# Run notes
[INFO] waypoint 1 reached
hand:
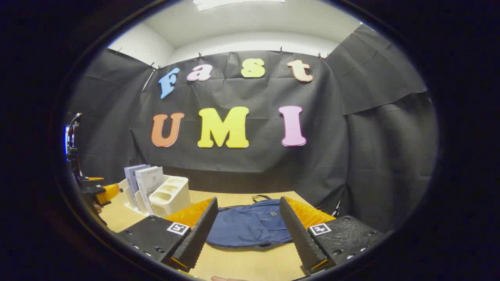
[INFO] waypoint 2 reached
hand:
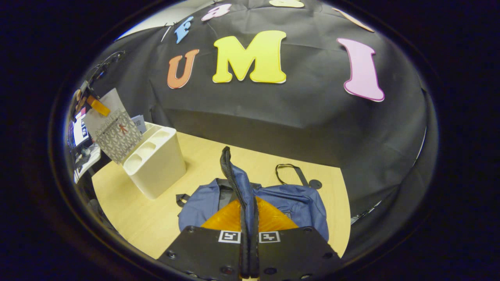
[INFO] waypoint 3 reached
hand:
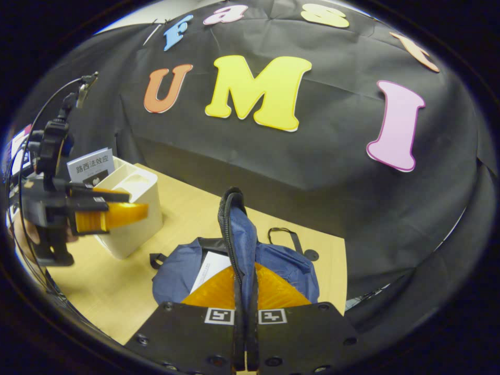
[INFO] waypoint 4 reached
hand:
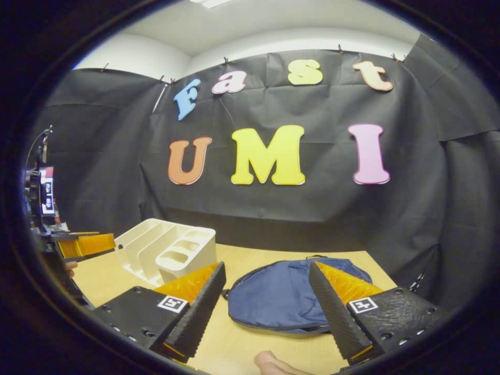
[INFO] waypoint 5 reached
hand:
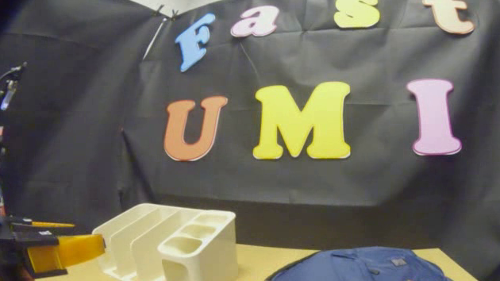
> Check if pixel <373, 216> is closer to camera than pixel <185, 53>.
Yes
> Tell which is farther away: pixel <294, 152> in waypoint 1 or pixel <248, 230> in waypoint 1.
Pixel <294, 152> in waypoint 1
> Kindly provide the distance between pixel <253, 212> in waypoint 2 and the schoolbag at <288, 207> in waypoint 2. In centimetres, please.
~24.5 cm
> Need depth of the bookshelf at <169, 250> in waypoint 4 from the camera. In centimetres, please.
~42.0 cm
